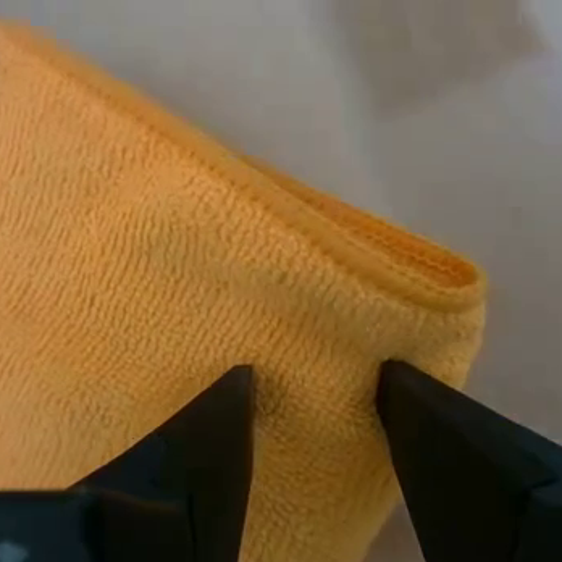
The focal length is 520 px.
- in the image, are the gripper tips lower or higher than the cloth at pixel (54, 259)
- In the image, the gripper tips appear lower than the cloth at pixel (54, 259).
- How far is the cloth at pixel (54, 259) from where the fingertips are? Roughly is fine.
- Looks like 0.06 metres.
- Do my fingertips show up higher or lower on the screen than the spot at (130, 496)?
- The fingertips are higher in the 2D image.
